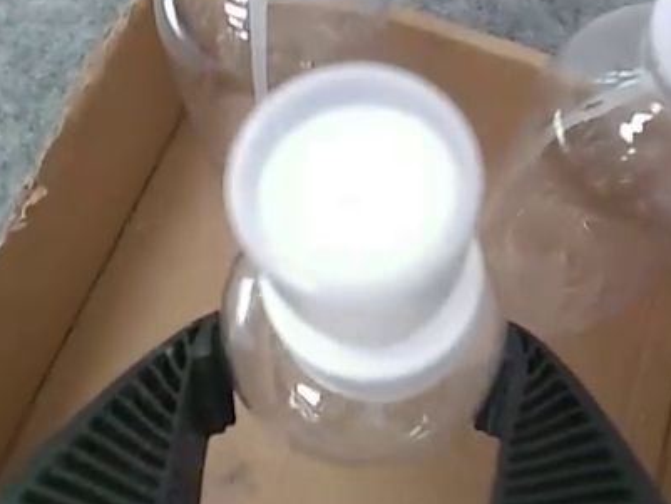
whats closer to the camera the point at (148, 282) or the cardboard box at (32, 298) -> the cardboard box at (32, 298)
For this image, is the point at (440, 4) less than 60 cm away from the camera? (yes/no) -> yes
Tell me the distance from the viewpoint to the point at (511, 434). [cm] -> approx. 10.5 cm
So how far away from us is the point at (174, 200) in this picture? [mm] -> approx. 223 mm
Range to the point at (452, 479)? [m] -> approx. 0.196 m
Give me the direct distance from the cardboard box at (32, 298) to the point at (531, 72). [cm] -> approx. 13.3 cm
